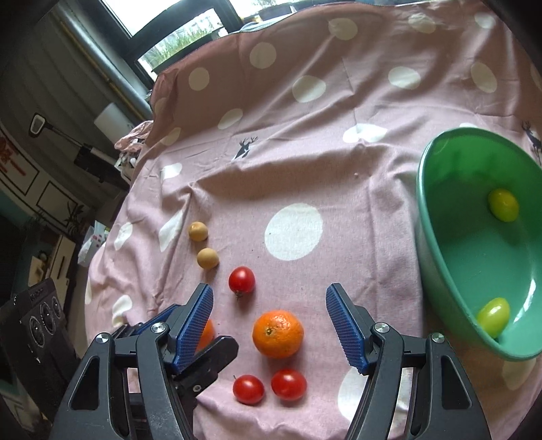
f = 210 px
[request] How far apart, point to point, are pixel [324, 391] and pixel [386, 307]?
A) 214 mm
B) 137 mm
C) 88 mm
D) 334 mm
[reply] C) 88 mm
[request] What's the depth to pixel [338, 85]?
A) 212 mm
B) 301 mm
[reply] B) 301 mm
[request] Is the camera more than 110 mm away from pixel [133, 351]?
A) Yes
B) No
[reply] B) No
